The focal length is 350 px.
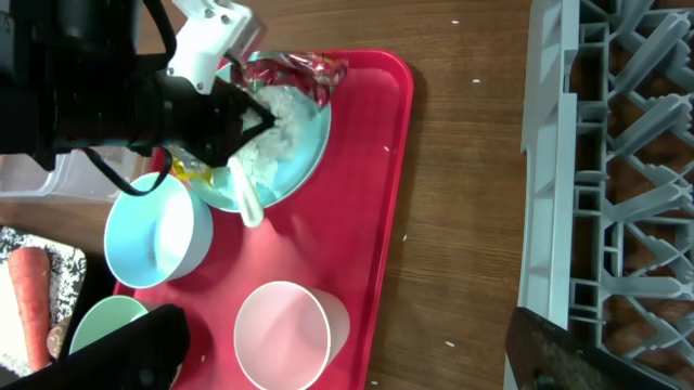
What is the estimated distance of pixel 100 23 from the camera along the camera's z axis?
0.198 meters

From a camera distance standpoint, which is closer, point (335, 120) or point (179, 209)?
point (335, 120)

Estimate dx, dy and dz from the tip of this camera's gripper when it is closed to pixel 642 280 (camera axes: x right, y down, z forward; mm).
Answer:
(180, 17, 115)

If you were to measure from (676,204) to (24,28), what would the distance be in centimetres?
35.7

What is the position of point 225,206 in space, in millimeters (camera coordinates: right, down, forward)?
(-124, 13, 369)

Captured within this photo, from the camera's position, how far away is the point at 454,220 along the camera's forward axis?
31.0cm

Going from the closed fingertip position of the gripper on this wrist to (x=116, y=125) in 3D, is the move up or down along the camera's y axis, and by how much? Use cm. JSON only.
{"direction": "up", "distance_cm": 7.9}

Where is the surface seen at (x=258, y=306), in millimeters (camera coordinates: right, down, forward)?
(-67, 88, 275)

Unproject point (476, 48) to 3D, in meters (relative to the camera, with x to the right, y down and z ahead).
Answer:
(0.129, -0.142, 0.340)

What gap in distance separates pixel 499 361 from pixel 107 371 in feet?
0.937

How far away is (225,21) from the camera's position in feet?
0.880

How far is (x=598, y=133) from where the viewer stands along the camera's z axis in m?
0.273

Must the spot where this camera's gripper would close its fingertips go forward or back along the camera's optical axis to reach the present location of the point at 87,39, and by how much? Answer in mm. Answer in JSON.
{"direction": "forward", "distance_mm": 103}

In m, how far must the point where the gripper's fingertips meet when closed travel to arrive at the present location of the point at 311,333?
0.245

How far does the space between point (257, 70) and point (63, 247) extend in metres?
0.348

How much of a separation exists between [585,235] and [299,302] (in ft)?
0.790

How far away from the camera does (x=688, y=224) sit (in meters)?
0.244

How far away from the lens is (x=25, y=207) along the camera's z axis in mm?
502

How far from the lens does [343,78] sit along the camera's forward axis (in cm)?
37.3

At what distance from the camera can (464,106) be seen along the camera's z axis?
1.084 feet

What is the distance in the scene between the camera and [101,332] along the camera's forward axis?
0.367 metres

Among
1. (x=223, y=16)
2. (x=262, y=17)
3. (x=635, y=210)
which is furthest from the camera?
(x=262, y=17)

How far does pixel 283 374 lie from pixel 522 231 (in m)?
0.223

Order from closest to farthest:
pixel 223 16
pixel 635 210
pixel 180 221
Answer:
pixel 635 210
pixel 223 16
pixel 180 221

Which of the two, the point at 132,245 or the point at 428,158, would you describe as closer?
the point at 428,158

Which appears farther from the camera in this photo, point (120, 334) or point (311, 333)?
point (311, 333)

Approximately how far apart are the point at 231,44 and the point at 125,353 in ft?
0.844
